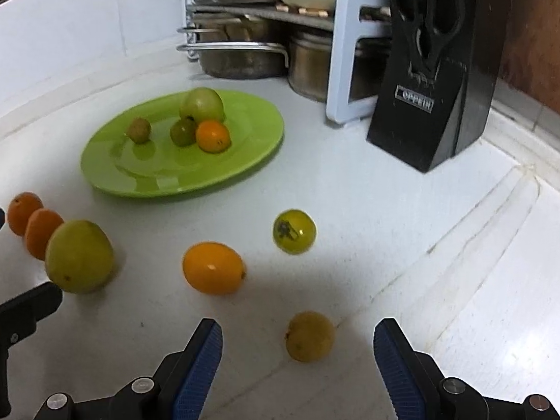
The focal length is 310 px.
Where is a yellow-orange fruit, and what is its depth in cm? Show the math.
Position in the image: (213, 269)
Endpoints: (208, 294), (218, 242)
Size in the image = √((218 - 208)² + (294 - 242)²) = 53 px
Real size ≈ 3.2 cm
Distance = focal length · real size / size in the image = 310 · 3.2 / 53 = 18.7 cm
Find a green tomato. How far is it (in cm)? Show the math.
Position in the image: (294, 231)
Endpoints: (278, 216), (310, 248)
Size in the image = √((310 - 278)² + (248 - 216)²) = 45 px
Real size ≈ 3.0 cm
Distance = focal length · real size / size in the image = 310 · 3.0 / 45 = 20.7 cm
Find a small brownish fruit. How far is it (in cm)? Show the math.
Position in the image: (309, 336)
Endpoints: (286, 330), (333, 344)
Size in the image = √((333 - 286)² + (344 - 330)²) = 49 px
Real size ≈ 2.5 cm
Distance = focal length · real size / size in the image = 310 · 2.5 / 49 = 15.8 cm
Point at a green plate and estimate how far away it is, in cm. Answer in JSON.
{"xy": [243, 164], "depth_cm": 25.5}
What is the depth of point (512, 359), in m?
0.17
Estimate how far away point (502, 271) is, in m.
0.22
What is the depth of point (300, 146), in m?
0.32
